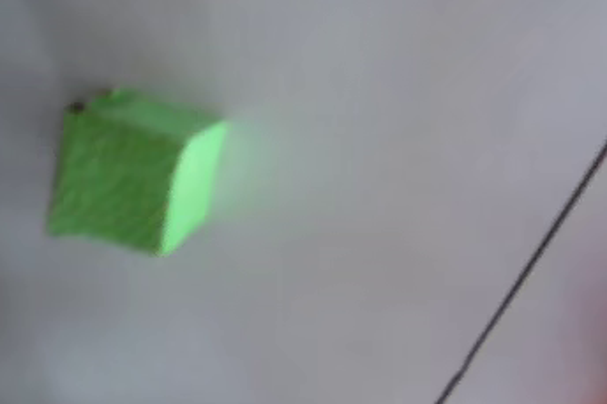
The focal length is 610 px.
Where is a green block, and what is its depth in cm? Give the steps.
Position in the image: (138, 156)
Edge pixels: (61, 157), (212, 185)
Size in pixels = √((212 − 61)² + (185 − 157)²) = 154 px
Real size ≈ 4.0 cm
Distance = focal length × real size / size in pixels = 610 × 4.0 / 154 = 15.8 cm
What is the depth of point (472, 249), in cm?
16.9
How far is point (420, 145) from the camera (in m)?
0.163
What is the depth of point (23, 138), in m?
0.188
